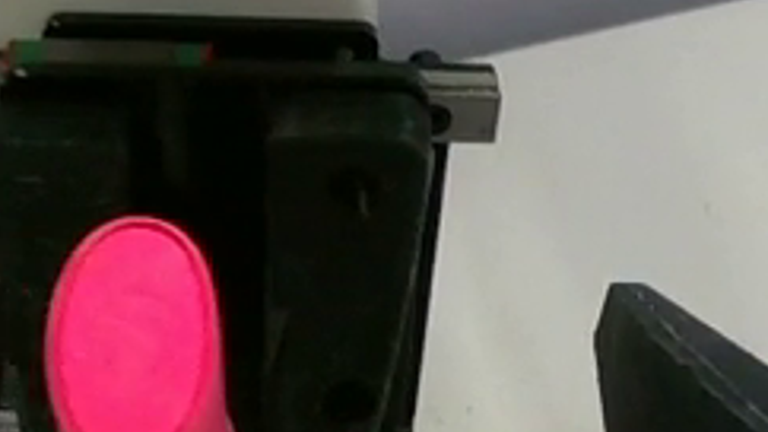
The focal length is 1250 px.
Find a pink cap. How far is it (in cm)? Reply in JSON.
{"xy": [134, 328], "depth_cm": 11.9}
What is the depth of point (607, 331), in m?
0.14
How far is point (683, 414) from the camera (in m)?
0.11
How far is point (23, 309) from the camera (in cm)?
17.5
